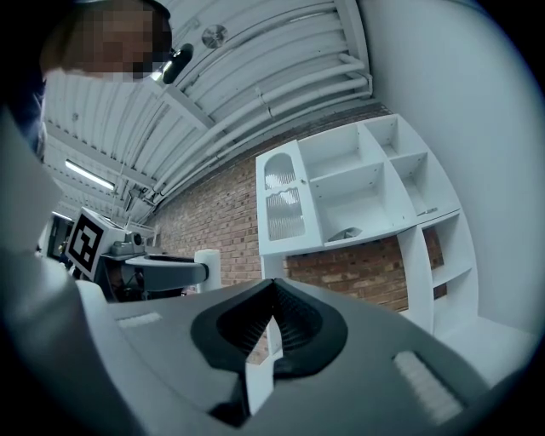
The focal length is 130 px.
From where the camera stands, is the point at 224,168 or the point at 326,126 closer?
The point at 326,126
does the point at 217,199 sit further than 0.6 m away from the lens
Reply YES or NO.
YES
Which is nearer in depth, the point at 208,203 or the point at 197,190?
The point at 208,203
